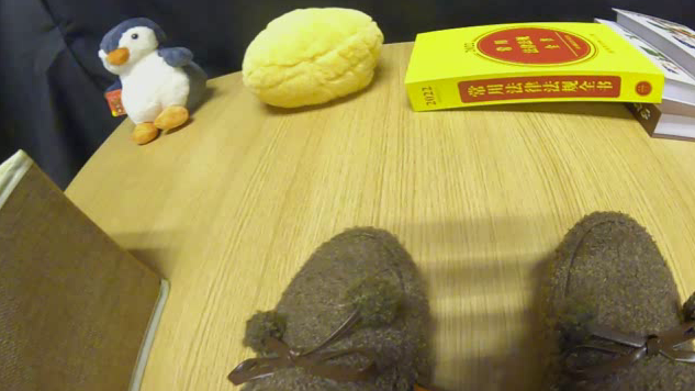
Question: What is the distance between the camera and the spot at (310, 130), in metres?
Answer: Estimated at 0.39 m.

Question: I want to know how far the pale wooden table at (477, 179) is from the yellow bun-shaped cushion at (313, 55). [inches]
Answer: Estimated: 9 in.

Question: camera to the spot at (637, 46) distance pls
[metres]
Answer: I'd estimate 0.29 m.

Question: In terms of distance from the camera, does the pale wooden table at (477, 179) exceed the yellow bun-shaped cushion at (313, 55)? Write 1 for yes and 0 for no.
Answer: 0

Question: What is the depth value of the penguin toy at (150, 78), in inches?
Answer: About 18 in.

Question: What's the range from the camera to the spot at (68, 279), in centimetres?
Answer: The depth is 17 cm.

